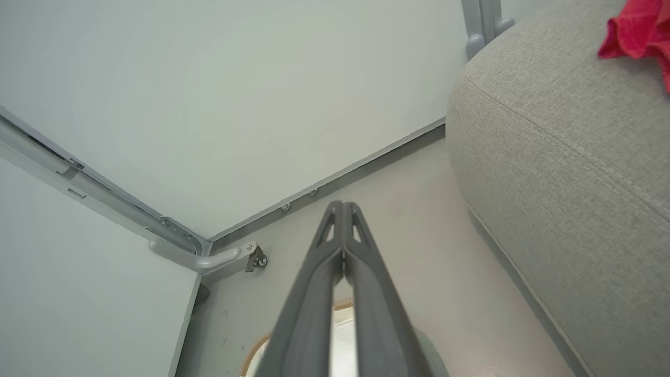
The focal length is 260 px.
Which sits closer to the camera, pixel column 180, row 16 or pixel column 151, row 331, in this frame?
pixel column 180, row 16

Figure out whether pixel column 136, row 33 or pixel column 583, row 111 is nearer the camera.
pixel column 583, row 111

Tell me how far into the scene pixel column 511, row 289 sits, measured from the camera. Answer in cm. Digits only.
42

How much is the distance from pixel column 345, row 78 to pixel column 583, row 111? Answer in cm. Digits only.
45

From this vantage point, how far off is pixel column 345, row 78? Answer in cm. Digits only.
57

At what distance from the camera does pixel column 150, row 108 appear? Answer in cm. Digits only.
56

Determine the distance from pixel column 151, row 331 to pixel column 511, row 289. Answer in cm. Digits only.
75

